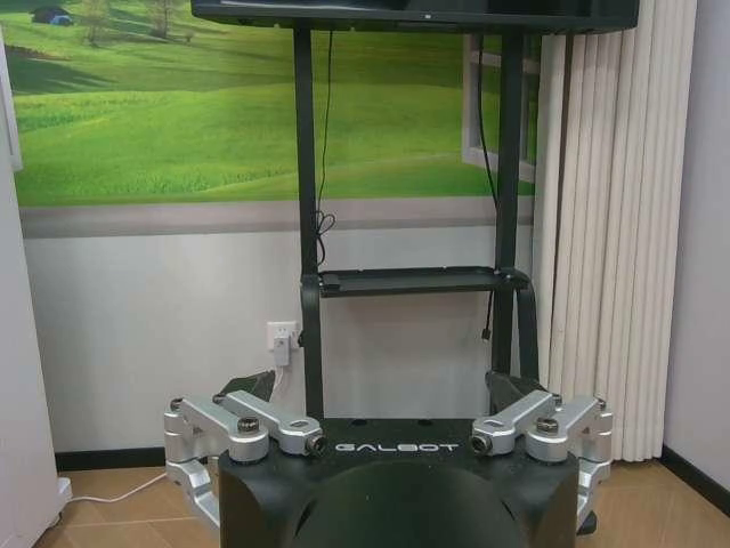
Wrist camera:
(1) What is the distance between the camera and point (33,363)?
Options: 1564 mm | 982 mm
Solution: 982 mm
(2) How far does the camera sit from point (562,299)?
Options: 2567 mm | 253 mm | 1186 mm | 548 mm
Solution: 1186 mm
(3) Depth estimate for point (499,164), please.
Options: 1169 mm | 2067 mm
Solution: 1169 mm
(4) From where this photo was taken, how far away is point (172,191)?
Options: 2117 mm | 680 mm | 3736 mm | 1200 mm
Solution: 1200 mm
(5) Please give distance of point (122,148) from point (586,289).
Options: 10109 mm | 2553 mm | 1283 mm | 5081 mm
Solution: 1283 mm
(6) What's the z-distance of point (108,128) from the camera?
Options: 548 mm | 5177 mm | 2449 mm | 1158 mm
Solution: 1158 mm
